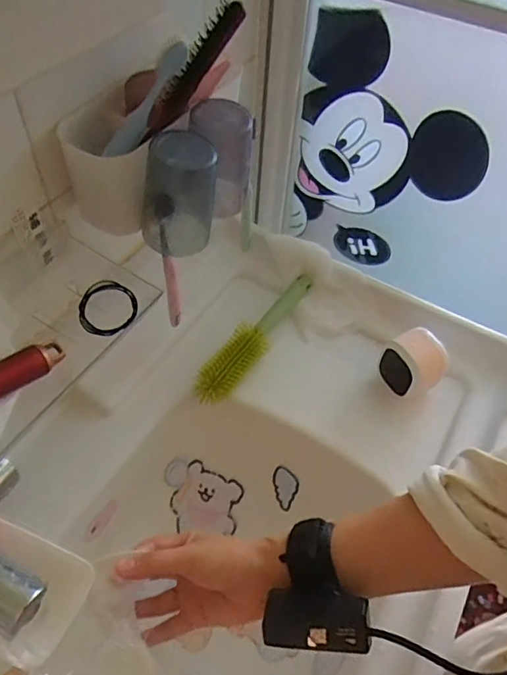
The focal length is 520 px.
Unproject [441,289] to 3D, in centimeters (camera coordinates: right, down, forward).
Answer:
(28.8, -7.3, 80.0)

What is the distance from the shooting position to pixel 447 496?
0.35 m

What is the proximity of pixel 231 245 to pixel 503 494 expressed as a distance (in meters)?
0.47

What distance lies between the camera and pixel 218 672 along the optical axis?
541 mm

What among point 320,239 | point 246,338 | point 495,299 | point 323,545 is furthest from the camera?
point 320,239

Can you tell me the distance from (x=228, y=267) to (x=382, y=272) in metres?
0.26

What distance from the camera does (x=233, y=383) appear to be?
1.918 ft

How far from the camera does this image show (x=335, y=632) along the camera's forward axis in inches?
13.68

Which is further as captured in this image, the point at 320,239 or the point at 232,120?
the point at 320,239

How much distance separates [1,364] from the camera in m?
0.40

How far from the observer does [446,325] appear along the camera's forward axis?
24.76 inches

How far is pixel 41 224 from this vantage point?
1.558 ft

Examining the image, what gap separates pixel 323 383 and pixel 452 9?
41.9cm

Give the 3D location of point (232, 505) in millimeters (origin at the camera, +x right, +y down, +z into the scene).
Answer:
(-24, 197, 610)

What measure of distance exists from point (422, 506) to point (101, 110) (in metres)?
0.42

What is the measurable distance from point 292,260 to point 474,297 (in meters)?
0.30

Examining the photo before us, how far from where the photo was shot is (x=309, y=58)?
0.66m

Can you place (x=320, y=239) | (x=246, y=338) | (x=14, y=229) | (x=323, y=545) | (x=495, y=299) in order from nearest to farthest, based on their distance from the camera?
(x=323, y=545) → (x=14, y=229) → (x=246, y=338) → (x=495, y=299) → (x=320, y=239)

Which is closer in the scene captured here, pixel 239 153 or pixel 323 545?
pixel 323 545

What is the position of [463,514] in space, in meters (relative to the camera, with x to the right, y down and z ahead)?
(0.137, 0.115, 0.340)

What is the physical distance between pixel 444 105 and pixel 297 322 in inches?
12.07

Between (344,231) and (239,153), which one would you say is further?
(344,231)

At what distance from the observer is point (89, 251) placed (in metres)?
0.50
